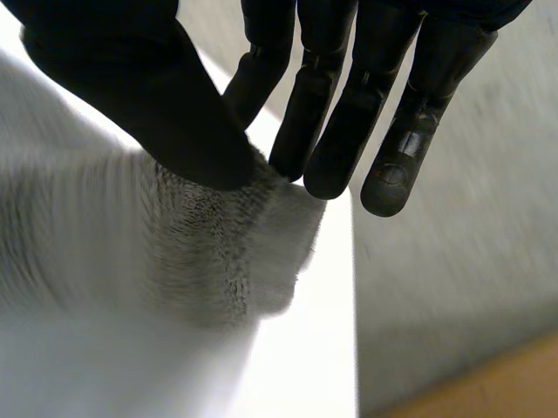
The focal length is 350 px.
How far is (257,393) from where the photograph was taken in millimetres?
180

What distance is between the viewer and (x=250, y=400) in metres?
0.175

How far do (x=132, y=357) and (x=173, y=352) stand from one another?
0.019 m

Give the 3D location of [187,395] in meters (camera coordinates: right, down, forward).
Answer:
(-0.041, 0.087, 0.157)

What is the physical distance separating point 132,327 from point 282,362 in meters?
0.090

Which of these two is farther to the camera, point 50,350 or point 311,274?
point 311,274

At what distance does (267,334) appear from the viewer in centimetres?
20.5

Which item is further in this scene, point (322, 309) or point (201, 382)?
point (322, 309)

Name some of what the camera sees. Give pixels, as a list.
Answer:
- towel (132,252)

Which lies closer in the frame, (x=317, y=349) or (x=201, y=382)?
(x=201, y=382)

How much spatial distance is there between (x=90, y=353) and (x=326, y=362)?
0.144 metres

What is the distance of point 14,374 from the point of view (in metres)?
0.126

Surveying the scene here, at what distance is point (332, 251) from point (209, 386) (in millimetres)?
174

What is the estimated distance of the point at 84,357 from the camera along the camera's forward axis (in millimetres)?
142

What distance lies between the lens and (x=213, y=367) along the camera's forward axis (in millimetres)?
172

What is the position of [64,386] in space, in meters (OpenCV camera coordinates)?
(-0.082, 0.070, 0.133)

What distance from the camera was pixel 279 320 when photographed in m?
0.217

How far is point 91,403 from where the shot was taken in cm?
13.4
